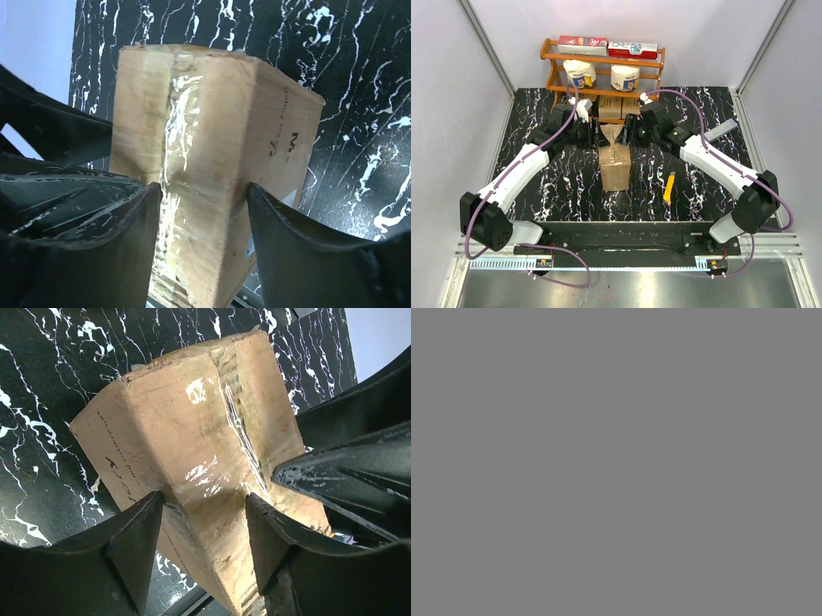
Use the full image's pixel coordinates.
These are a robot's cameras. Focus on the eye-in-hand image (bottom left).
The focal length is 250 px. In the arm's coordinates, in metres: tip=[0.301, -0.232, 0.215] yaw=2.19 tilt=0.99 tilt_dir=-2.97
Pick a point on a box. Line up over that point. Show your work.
Box: pixel (192, 417)
Where the gripper would land: (203, 496)
Gap right in the picture: about -0.016 m
Gap up in the picture: about 0.042 m
Picture right, in the arm's axes = (cos(yaw), sin(yaw)) = (cos(2.19), sin(2.19)) = (-0.580, 0.814)
Picture up, in the arm's axes = (-sin(yaw), cos(yaw)) = (-0.814, -0.580)
Move = gap right * picture right + gap up * picture up = -0.016 * (-0.580, 0.814) + 0.042 * (-0.814, -0.580) = (-0.025, -0.037) m
New position = tip + move = (0.301, -0.232) + (-0.025, -0.037) = (0.276, -0.269) m
Length of the move = sqrt((-0.025)^2 + (-0.037)^2) = 0.045 m
Lined up to begin with (within 0.02 m)? 0.045 >= 0.02, so no
